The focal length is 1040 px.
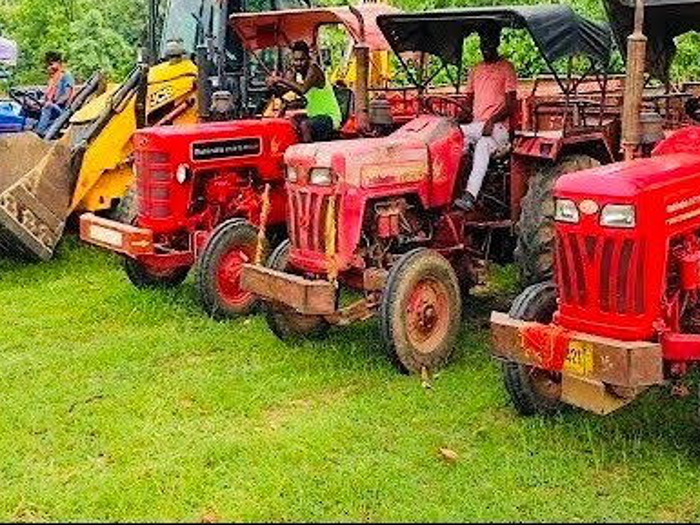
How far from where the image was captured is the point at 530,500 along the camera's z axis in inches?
187

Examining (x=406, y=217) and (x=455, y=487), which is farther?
(x=406, y=217)

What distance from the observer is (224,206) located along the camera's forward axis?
821cm

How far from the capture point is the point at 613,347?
15.5 feet

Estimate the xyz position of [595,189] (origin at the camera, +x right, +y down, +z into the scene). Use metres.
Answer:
(1.17, -0.35, 4.94)

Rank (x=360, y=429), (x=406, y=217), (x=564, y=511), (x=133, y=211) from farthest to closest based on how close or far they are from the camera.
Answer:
(x=133, y=211) > (x=406, y=217) > (x=360, y=429) > (x=564, y=511)

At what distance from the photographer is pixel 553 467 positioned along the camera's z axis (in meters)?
5.03

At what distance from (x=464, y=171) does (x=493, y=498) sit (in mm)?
3116

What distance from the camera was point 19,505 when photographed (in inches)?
188

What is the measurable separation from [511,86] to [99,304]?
144 inches

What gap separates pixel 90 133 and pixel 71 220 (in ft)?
2.80

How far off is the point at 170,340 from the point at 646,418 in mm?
3336

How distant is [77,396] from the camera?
20.5 ft

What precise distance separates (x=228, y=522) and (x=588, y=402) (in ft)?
5.73

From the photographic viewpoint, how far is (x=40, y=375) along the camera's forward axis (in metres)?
6.66

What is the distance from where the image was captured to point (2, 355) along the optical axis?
716 centimetres

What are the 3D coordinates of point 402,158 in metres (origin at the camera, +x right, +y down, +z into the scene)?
(0.35, -0.68, 6.79)

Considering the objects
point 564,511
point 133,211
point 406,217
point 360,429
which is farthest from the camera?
point 133,211

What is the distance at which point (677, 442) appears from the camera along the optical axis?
529 cm

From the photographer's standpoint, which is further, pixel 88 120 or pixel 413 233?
pixel 88 120

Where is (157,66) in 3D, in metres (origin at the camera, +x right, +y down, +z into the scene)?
(-1.82, -1.85, 9.72)

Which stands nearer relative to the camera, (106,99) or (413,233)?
(413,233)

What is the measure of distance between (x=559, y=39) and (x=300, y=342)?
2711mm
